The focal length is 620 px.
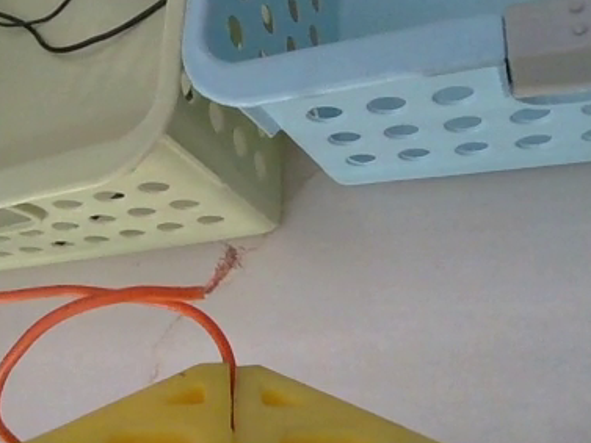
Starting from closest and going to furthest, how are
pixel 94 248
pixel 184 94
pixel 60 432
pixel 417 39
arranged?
pixel 60 432 < pixel 417 39 < pixel 184 94 < pixel 94 248

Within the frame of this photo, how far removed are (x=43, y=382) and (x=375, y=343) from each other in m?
0.122

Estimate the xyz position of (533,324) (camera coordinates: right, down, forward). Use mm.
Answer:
(60, 26, 167)

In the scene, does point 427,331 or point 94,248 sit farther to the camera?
point 94,248

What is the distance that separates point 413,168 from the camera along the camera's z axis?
0.176 m

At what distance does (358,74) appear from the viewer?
11.3 centimetres

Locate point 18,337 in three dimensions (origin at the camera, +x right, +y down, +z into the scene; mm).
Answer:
(-106, 45, 229)

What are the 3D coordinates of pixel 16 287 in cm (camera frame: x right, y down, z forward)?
(-11.2, 2.7, 23.8)

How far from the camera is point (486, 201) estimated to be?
0.181 metres

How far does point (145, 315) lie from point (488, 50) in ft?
0.489

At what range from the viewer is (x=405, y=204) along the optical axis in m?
0.190

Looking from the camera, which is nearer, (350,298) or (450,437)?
(450,437)

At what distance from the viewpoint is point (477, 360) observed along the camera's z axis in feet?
0.553

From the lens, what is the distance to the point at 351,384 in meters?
0.178

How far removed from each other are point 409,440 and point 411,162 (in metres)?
0.108

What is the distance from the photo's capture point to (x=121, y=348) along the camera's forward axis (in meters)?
0.211

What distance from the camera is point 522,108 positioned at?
137 millimetres

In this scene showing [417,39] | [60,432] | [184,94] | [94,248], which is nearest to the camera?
[60,432]

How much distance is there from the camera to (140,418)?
0.074 m

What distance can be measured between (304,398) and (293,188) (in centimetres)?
12.9
